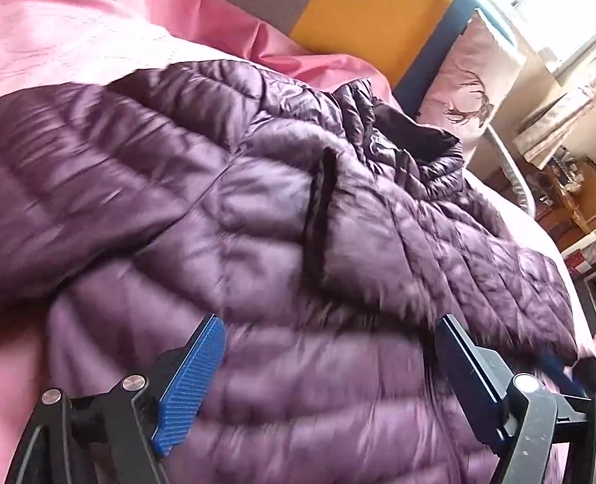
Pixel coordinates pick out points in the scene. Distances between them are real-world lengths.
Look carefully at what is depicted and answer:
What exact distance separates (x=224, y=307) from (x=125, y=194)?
2.89 inches

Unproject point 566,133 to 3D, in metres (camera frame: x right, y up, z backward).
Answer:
(1.354, 0.558, -1.132)

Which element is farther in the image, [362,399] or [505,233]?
[505,233]

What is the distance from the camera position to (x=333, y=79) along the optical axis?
0.73 meters

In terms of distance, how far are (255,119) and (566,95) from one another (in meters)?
1.76

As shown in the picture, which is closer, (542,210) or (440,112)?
(440,112)

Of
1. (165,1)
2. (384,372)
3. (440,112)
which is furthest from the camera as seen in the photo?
(440,112)

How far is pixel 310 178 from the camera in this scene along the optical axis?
224 mm

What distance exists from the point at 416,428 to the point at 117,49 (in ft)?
1.22

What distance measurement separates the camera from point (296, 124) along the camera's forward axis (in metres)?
0.23

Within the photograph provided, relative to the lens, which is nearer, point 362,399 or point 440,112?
point 362,399

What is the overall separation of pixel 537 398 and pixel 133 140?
20.9cm

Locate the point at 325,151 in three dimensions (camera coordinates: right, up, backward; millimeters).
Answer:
(20, 69, -237)

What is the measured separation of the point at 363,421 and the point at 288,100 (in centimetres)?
23.5

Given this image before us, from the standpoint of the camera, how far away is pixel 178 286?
0.14 meters

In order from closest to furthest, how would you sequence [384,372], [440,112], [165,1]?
1. [384,372]
2. [165,1]
3. [440,112]

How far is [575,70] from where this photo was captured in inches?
40.45

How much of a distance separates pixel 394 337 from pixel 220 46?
0.78 meters

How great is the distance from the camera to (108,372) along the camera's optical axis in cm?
10.4

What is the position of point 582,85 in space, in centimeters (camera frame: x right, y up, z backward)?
(141.3, 80.0, -97.6)

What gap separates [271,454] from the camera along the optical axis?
0.11 metres

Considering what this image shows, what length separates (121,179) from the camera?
14.3 cm

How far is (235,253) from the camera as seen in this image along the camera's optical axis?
0.532ft
